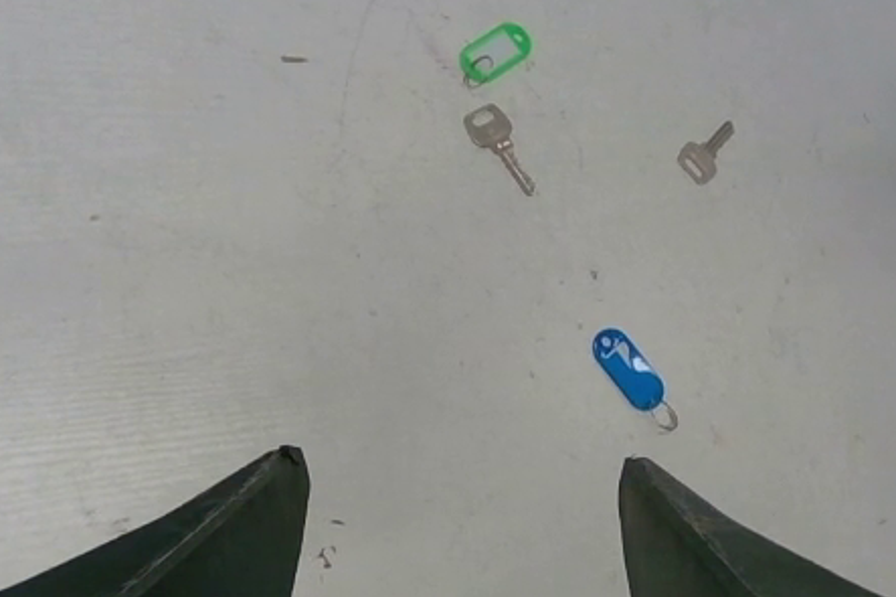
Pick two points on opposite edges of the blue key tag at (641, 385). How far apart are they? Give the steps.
Physical span ≈ 6.4 cm
Edge pixels: (600, 332), (674, 428)
Span in pixels = √((674 - 600)² + (428 - 332)²) = 121 px
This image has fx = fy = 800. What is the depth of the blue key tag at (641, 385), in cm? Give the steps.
Distance from the camera = focal length · physical span / span in pixels = 800 · 6.4 / 121 = 42.3 cm
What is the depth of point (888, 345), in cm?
48.9
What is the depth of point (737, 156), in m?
0.477
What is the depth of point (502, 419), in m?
0.382
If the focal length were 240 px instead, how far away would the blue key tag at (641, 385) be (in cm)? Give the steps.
Distance from the camera = focal length · physical span / span in pixels = 240 · 6.4 / 121 = 12.7 cm
